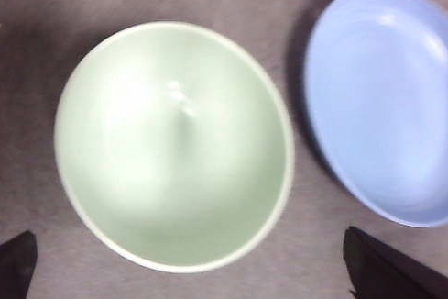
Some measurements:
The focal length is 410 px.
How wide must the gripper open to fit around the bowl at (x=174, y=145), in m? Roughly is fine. 0.14 m.
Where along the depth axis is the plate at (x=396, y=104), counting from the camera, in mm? 356 mm.
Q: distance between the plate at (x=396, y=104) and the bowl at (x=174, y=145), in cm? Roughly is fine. 20 cm.
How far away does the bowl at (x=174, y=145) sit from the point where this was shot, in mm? 277 mm.
